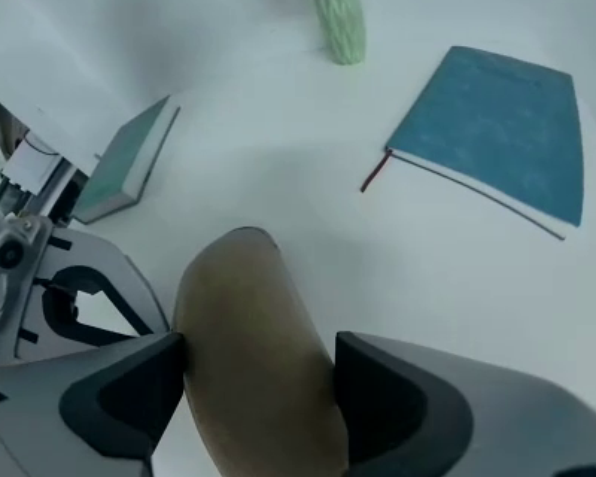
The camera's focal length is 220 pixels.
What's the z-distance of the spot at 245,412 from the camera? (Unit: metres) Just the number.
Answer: 0.074
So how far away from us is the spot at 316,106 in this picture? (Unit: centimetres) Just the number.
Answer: 23.7
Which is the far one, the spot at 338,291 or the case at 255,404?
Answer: spot at 338,291
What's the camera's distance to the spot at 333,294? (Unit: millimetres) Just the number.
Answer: 153
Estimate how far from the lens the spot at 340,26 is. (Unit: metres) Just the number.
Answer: 0.206
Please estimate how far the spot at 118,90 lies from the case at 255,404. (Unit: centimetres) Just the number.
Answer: 78.6
